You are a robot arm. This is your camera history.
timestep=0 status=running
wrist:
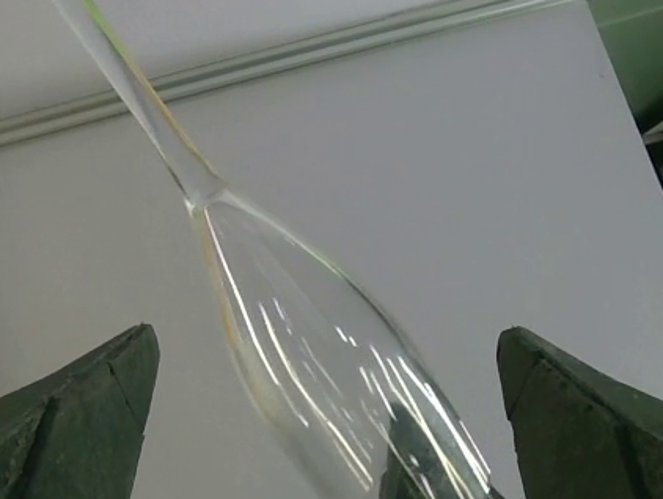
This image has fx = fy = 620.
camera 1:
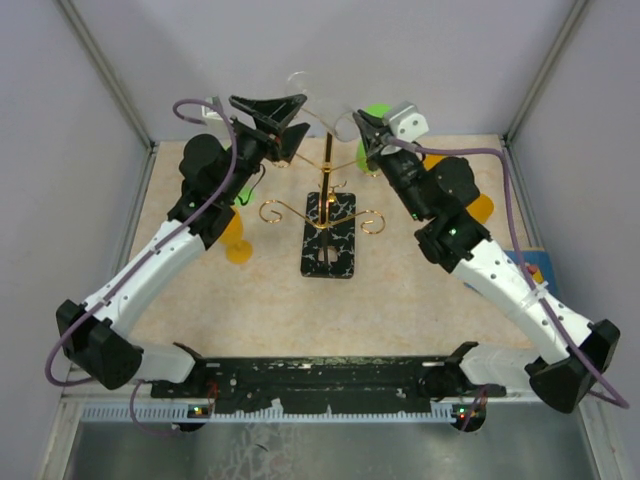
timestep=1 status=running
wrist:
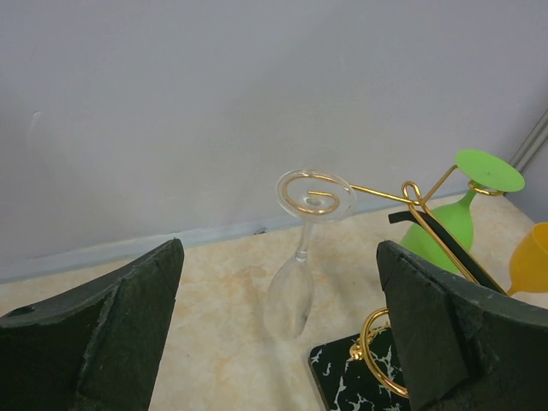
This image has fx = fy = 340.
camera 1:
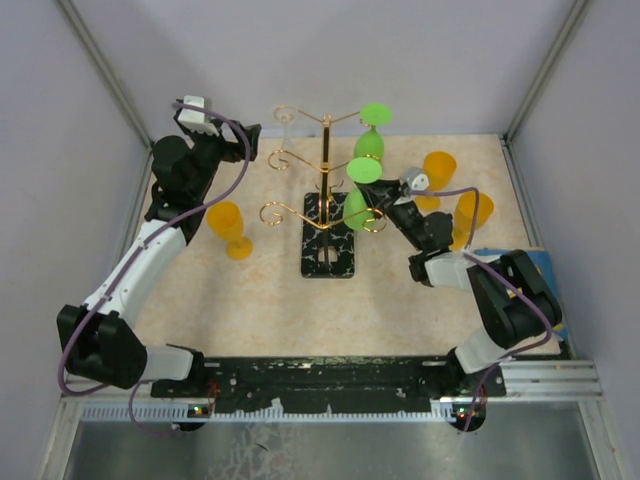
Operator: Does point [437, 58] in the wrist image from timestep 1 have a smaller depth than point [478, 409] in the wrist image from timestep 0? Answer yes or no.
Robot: yes
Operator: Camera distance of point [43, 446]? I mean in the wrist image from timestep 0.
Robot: 89 millimetres
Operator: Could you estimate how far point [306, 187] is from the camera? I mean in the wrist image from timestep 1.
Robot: 300 millimetres
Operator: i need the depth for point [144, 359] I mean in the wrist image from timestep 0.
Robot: 137 millimetres
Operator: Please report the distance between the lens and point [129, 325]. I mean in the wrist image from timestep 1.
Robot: 98 millimetres
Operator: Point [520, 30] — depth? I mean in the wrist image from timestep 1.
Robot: 553 millimetres
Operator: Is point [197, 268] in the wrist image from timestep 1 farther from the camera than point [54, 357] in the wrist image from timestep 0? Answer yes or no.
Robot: no
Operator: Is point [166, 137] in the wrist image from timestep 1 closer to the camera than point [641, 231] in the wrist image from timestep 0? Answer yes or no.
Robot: yes
